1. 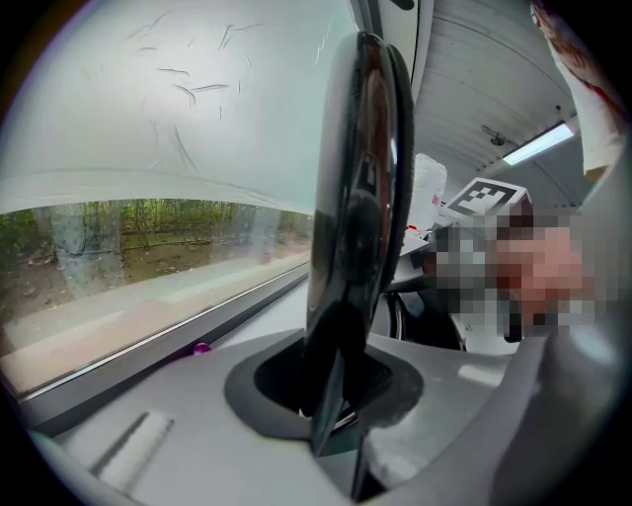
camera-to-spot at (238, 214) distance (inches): 15
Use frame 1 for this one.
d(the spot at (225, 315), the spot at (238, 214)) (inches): 12
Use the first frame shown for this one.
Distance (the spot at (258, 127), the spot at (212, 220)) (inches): 11
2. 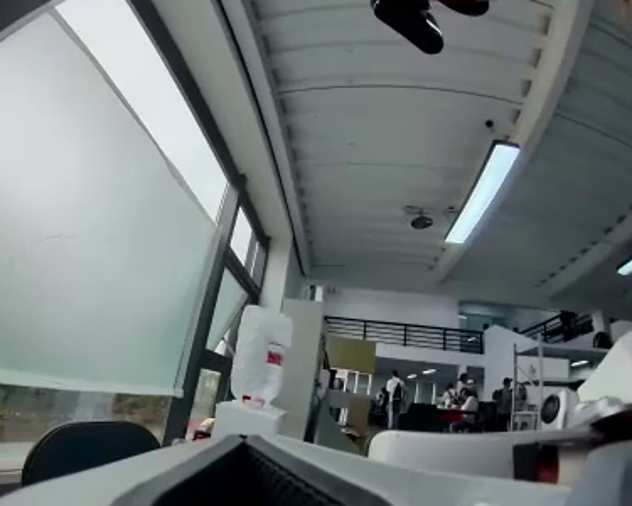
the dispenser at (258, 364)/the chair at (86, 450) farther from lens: dispenser
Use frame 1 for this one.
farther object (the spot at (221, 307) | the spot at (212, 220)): spot at (221, 307)
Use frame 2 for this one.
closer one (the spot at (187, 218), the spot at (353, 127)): spot at (187, 218)
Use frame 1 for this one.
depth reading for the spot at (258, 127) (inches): 12
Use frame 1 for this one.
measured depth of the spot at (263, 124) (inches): 12
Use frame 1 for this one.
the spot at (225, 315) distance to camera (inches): 15
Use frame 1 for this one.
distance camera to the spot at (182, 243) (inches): 10
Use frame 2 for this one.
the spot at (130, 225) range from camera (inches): 37
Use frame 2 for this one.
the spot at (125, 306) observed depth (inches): 35
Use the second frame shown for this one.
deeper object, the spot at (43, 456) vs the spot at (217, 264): spot at (217, 264)
